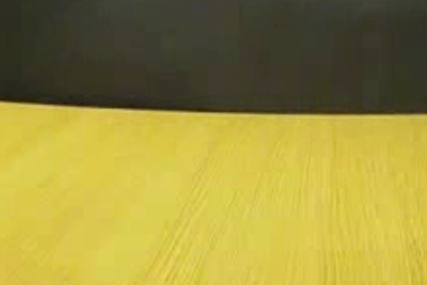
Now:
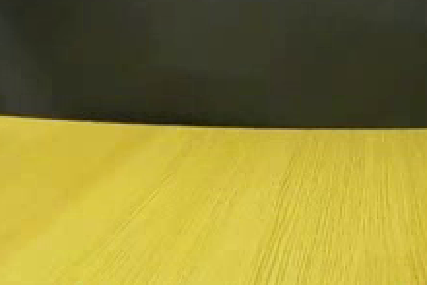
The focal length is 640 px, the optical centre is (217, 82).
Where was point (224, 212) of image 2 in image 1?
[135, 192]
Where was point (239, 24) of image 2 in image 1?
[167, 4]
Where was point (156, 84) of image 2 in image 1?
[83, 65]
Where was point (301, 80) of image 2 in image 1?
[230, 62]
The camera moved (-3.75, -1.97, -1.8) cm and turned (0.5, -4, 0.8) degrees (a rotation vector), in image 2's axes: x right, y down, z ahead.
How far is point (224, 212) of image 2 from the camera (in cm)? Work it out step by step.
In image 1: (135, 192)
Lens distortion: too large to triangulate
Depth by eye ≈ 56.8 cm
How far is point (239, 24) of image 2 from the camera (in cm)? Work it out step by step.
In image 1: (167, 4)
Lens distortion: too large to triangulate
Depth by eye ≈ 85.0 cm
